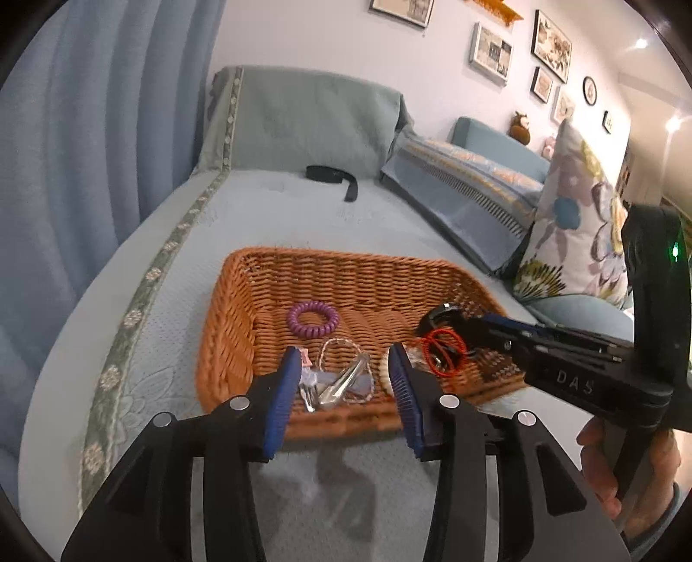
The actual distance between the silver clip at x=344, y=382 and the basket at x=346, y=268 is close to 13.2 centimetres.
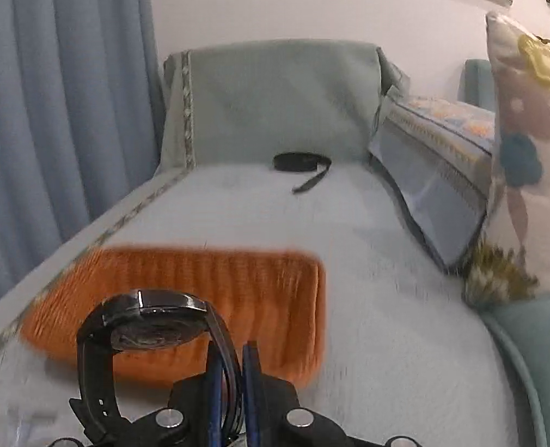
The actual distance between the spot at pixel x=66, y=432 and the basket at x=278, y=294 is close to 27.0 centimetres.
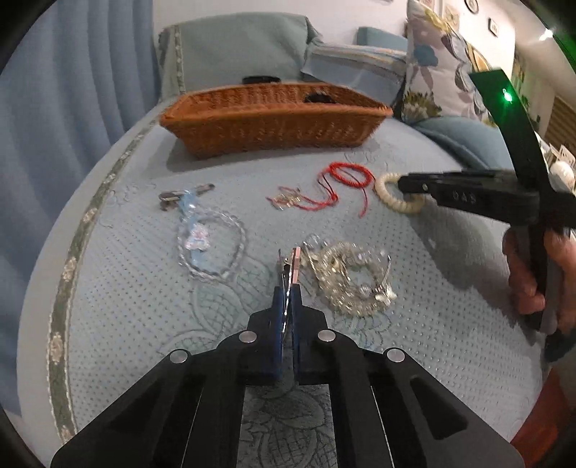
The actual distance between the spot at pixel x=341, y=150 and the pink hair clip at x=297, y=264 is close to 19.4 centimetres.
